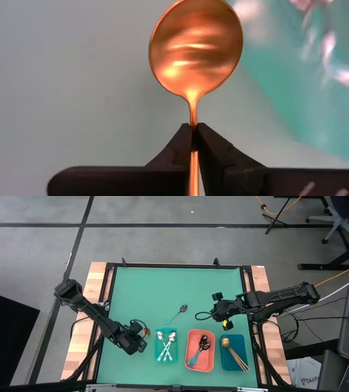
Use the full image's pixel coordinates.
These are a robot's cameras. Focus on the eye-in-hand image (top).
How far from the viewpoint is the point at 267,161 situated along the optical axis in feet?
0.61

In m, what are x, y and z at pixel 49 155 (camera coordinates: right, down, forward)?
(-0.092, 0.040, 0.127)

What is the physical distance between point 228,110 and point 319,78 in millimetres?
124

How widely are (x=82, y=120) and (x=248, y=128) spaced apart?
0.15 metres

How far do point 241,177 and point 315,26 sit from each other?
23.4 centimetres

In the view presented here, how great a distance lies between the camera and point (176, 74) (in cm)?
10.4

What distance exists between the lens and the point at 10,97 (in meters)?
0.12

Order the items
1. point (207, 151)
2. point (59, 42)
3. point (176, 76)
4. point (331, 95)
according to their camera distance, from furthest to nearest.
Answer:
point (331, 95), point (59, 42), point (176, 76), point (207, 151)

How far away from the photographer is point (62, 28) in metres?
0.13

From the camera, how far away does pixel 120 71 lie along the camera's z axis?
0.460ft

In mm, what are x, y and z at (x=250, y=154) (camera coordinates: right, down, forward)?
(76, 56, 178)

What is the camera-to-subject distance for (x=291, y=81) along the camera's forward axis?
0.19m

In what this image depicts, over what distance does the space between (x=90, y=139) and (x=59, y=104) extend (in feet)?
0.11

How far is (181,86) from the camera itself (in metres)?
0.10

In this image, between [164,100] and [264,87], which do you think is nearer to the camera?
[164,100]

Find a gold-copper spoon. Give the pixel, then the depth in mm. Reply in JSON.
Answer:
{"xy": [196, 46], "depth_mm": 104}

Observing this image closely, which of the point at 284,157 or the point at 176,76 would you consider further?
the point at 284,157

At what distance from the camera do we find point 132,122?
0.14m
